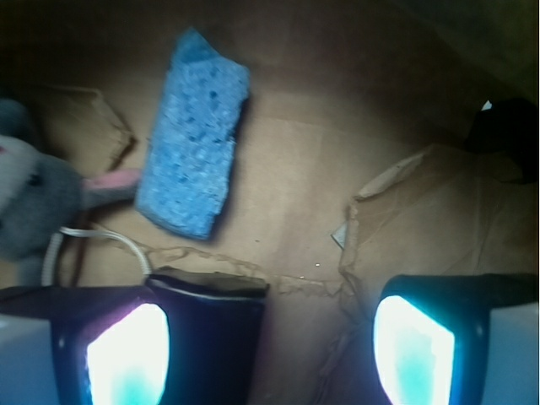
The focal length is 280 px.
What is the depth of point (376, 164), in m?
0.115
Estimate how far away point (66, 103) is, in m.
0.114
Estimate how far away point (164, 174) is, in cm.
9.1
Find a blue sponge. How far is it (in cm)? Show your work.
Pixel: (195, 136)
Edges: (154, 124), (234, 144)
Apparent size = sqrt((234 - 154)^2 + (144 - 124)^2) = 82 px
Actual size ≈ 2.8 cm
Distance from the camera = focal length * actual size / apparent size = 280 * 2.8 / 82 = 9.6 cm
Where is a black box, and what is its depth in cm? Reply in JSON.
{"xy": [215, 333], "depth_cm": 8.4}
